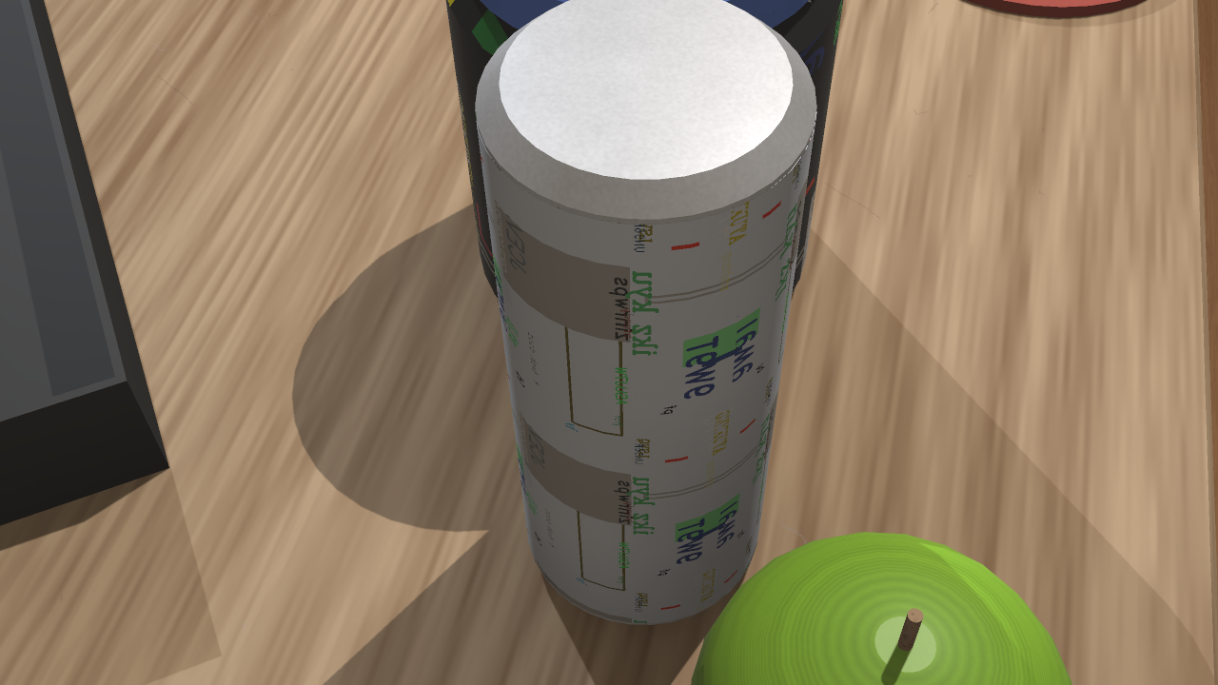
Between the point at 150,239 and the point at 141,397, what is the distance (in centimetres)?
7.2

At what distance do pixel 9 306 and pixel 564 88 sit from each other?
212 millimetres

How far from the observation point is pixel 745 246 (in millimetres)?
204

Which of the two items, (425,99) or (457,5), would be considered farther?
(425,99)

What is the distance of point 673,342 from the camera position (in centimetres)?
21.6

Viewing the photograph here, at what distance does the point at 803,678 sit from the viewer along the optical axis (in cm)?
22.3

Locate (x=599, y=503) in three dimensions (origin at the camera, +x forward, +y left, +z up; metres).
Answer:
(0.255, 0.002, -0.031)

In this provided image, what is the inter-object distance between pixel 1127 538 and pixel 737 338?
137 millimetres

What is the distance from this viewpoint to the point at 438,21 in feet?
1.406

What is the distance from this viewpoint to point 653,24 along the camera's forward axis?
0.214 m

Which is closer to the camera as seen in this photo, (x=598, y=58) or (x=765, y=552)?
(x=598, y=58)

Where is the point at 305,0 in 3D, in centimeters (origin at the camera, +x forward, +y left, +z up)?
(43.6, 9.8, 11.1)

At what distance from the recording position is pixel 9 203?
0.376 m

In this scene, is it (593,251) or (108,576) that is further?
(108,576)

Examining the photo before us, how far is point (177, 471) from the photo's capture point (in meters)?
0.323

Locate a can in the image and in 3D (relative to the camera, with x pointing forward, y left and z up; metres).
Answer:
(644, 287), at (0.205, -0.005, 0.008)

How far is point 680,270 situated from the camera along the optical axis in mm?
202
